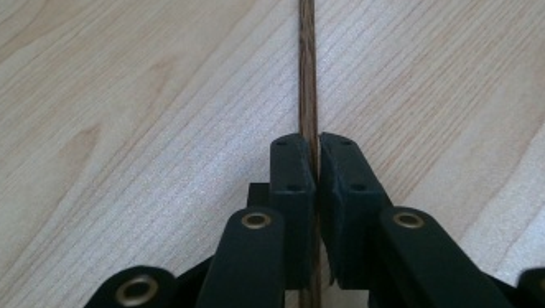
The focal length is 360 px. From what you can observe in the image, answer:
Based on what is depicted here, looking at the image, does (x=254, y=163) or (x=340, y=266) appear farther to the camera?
(x=254, y=163)

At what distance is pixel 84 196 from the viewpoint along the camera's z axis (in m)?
0.119

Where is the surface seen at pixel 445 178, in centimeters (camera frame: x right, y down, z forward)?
(5.3, 0.8, 10.9)

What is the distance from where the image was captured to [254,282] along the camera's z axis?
0.056m

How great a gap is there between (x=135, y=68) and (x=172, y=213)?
0.056 m

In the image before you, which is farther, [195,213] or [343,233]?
[195,213]

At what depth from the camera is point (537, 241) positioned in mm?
102

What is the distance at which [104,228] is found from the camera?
0.115 meters

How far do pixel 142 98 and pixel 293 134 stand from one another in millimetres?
59

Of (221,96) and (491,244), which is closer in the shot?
(491,244)

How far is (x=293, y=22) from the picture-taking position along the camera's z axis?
0.429 feet

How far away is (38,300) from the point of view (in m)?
0.111

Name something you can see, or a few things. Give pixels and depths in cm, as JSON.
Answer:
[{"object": "stick", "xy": [305, 45], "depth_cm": 12.7}]

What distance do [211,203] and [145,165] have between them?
1.05 inches

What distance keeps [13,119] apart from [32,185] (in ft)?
0.091

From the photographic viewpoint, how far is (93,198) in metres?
0.118

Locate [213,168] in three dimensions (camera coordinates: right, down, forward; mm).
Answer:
(-19, 5, 117)

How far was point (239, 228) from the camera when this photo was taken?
2.74 inches
